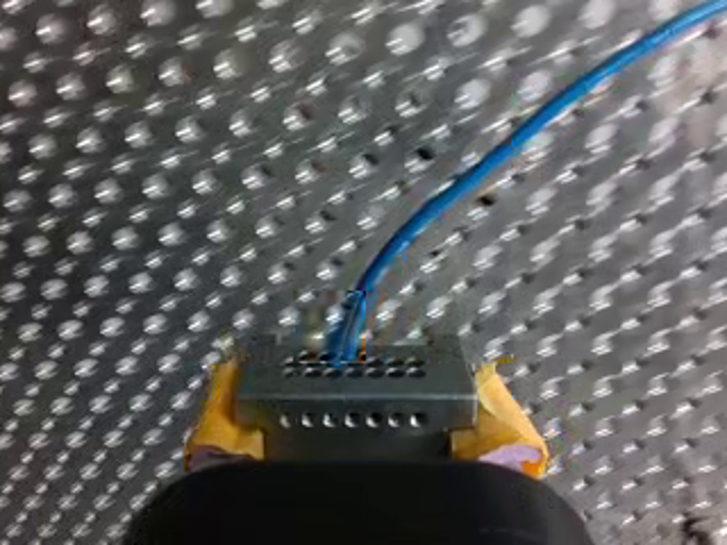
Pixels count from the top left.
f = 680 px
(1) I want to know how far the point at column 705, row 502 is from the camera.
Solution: 29.0 centimetres
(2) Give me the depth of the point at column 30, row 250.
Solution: 27.8 centimetres
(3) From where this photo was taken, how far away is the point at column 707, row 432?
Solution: 27.5 centimetres
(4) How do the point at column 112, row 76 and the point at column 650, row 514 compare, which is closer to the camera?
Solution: The point at column 112, row 76
